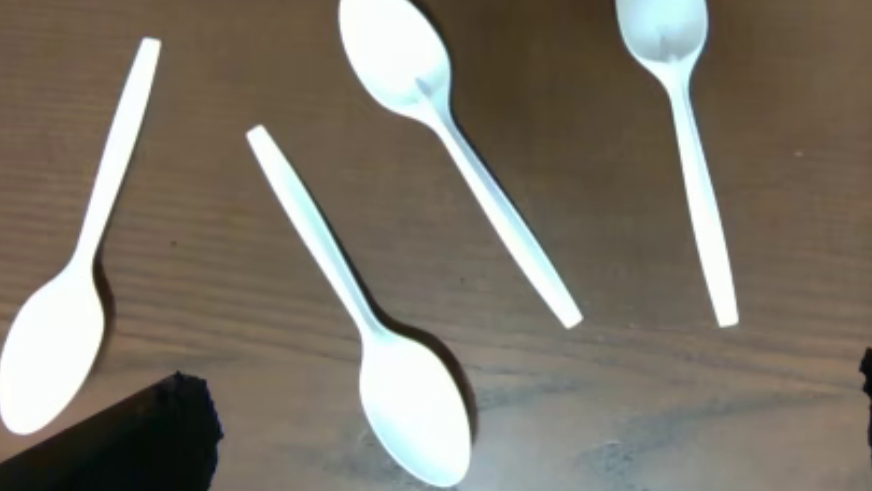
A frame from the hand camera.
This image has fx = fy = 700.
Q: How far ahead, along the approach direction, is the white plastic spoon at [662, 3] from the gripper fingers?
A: approx. 22.4cm
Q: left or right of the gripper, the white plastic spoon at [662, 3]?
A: right
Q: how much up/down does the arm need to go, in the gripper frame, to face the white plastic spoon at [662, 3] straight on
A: up by 0.5cm
